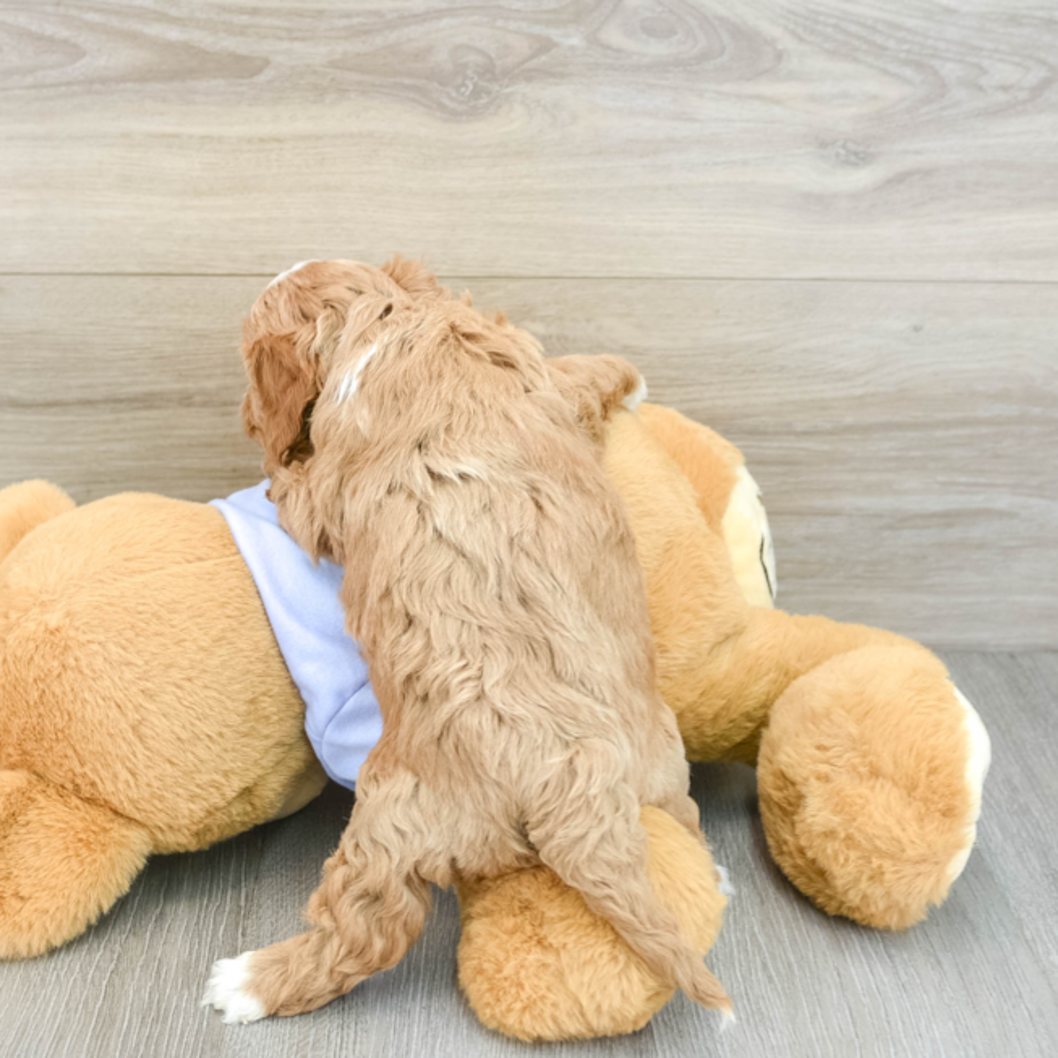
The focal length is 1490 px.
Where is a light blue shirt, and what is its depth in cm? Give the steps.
Location: (310, 634)
Endpoints: (248, 488), (355, 786)
Span in pixels = √((355 - 248)² + (786 - 488)²) = 317 px
True span ≈ 13.3 cm
Distance from the camera = focal length × true span / span in pixels = 1490 × 13.3 / 317 = 62.5 cm
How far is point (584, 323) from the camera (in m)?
0.777
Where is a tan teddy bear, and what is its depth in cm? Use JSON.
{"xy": [222, 746], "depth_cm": 62.5}
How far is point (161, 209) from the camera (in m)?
0.751
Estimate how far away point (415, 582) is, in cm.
55.5
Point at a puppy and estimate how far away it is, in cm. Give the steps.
Location: (464, 618)
Endpoints: (399, 261), (503, 870)
Span in pixels = √((503 - 399)² + (870 - 261)²) = 618 px
True span ≈ 23.5 cm
Distance from the camera = focal length × true span / span in pixels = 1490 × 23.5 / 618 = 56.7 cm
